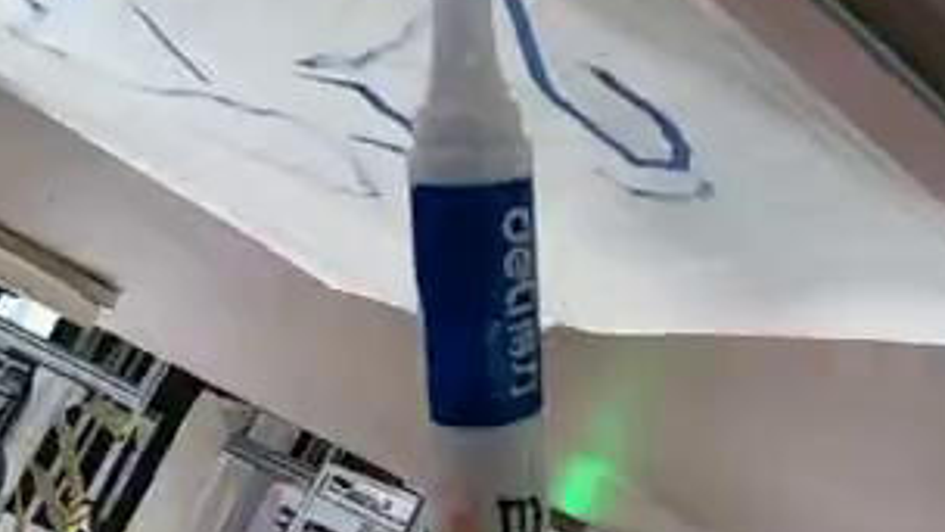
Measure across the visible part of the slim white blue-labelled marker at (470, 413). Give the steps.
True size ~ 1.2 cm
Endpoints: (431, 416), (540, 410)
Size in pixels = sqrt((540 - 431)**2 + (416 - 410)**2) = 109 px
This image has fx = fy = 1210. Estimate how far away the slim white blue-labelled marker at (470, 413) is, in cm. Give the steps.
Depth = focal length * true size / size in pixels = 1210 * 1.2 / 109 = 13.3 cm
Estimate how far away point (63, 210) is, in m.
0.56
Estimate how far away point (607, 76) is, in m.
0.15
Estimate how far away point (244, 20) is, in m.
0.19
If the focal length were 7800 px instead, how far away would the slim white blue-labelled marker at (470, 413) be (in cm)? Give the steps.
Depth = focal length * true size / size in pixels = 7800 * 1.2 / 109 = 85.9 cm
